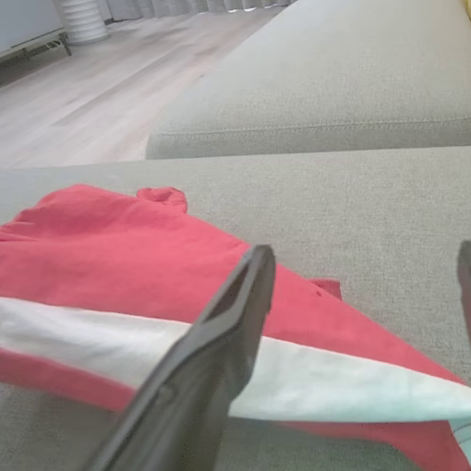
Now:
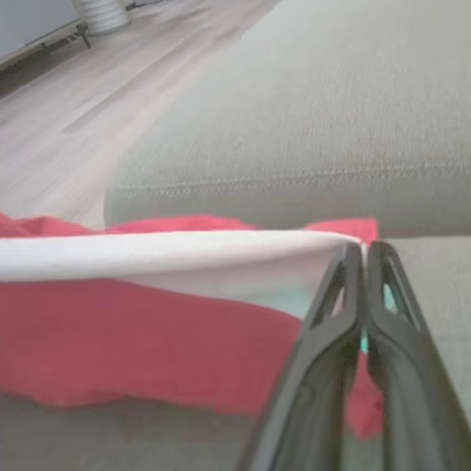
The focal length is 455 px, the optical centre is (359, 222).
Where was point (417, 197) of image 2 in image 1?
[374, 141]
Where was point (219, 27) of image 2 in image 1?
[199, 45]
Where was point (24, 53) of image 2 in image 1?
[9, 55]
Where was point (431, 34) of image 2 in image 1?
[388, 47]
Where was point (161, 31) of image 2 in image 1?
[142, 45]
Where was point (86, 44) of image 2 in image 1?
[67, 52]
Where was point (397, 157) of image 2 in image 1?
[362, 116]
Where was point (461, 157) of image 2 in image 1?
[402, 117]
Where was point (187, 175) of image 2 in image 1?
[216, 125]
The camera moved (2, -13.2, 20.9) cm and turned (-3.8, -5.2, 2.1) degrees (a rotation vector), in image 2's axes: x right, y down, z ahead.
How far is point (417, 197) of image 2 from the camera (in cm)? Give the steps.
Same point in image 1: (374, 141)
Lens distortion: small
With the camera's turn undone = (374, 141) rotated by (3.8, 5.2, -2.1) degrees = (412, 107)
Parallax in y = 107 - 197 = -90 px
Pixels from centre = 107 - 222 = -115 px
Depth = (focal length · move down - pixels from centre · move ahead) / parallax = (455 · (-13.2) - (-115) · 20.9) / (-90) = (-6006 - (-2403.5)) / (-90) = -3602.5 / (-90) = 40.0 cm
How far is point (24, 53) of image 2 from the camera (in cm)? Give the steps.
Same point in image 1: (9, 55)
Lens distortion: too large to triangulate
Depth by eye ≈ 230.4 cm
